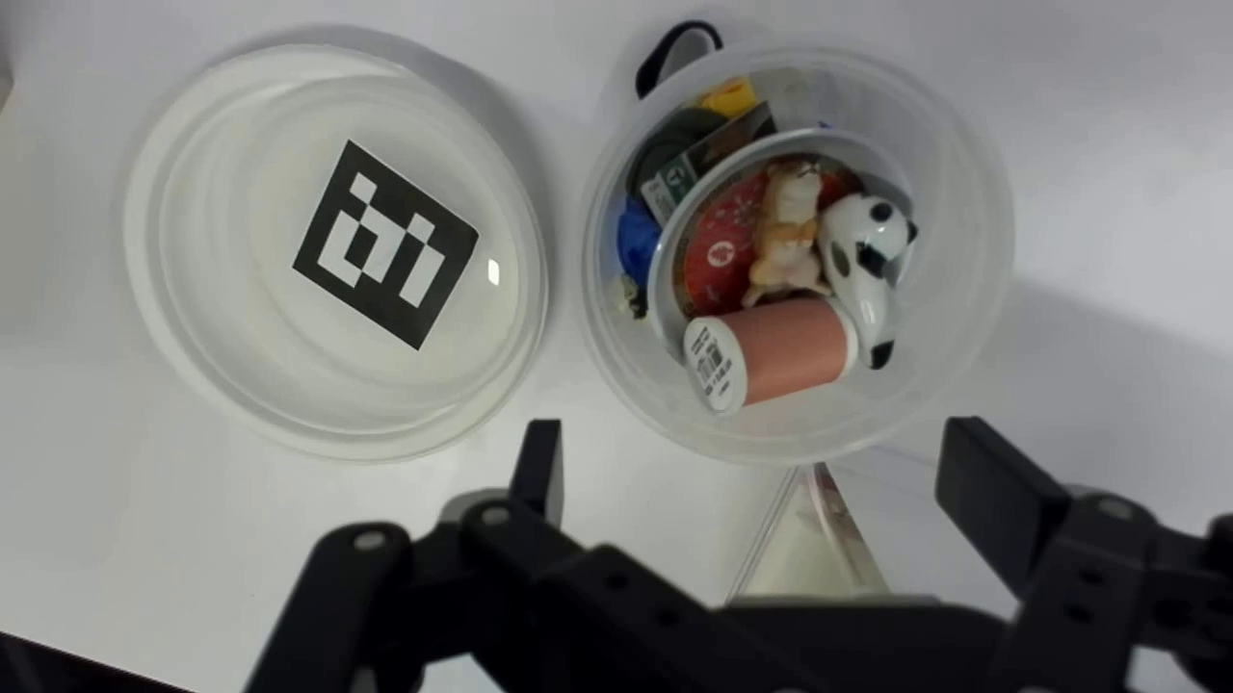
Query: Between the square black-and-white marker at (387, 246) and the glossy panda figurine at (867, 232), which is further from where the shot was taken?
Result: square black-and-white marker
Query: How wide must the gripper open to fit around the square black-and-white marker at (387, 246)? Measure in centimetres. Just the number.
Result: 5.5
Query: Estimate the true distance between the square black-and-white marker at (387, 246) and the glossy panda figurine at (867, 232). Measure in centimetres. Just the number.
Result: 16.1
